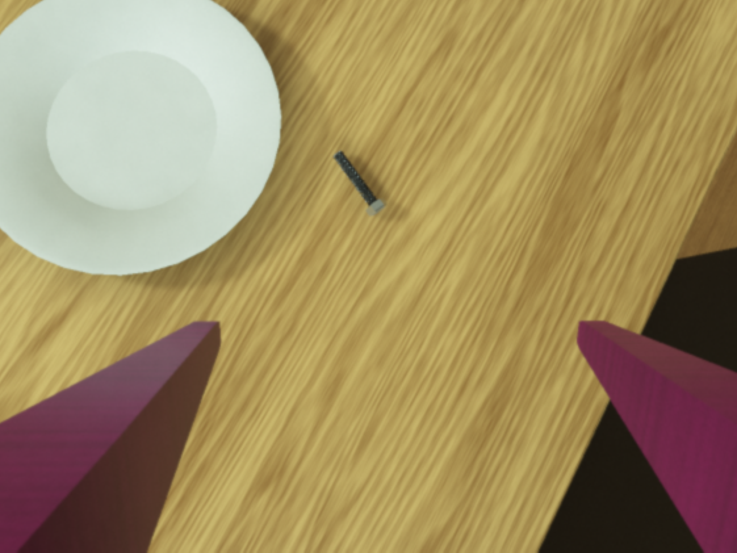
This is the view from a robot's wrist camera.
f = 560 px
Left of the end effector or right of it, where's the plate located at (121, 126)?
It's left for the plate located at (121, 126).
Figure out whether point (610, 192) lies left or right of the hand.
From what I can see, right.
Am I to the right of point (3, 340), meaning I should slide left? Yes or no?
yes
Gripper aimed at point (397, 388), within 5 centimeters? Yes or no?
no
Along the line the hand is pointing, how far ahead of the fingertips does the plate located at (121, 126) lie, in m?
About 0.175 meters along the axis.
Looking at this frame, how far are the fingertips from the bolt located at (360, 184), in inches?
About 6.5 inches from the bolt located at (360, 184).
